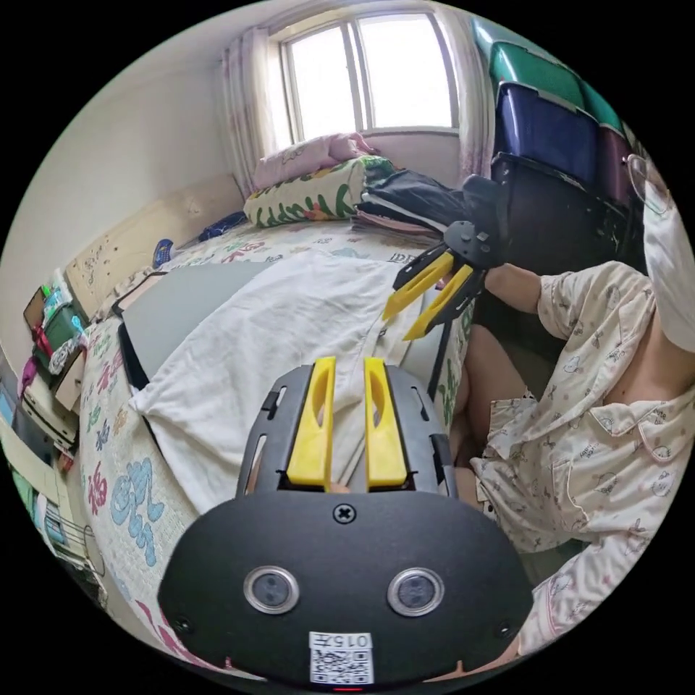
Which is nearest the camera out of the point at x=200, y=294 and the point at x=389, y=468? the point at x=389, y=468
How far do you reckon the point at x=344, y=301 is from the point at x=285, y=529? about 13.4in
Range to the point at x=344, y=301? about 13.8in
Report the depth value at the point at x=182, y=275. about 31.8in
What is the Euclidean distance between the point at x=182, y=275 and the point at x=400, y=399? about 49.3in
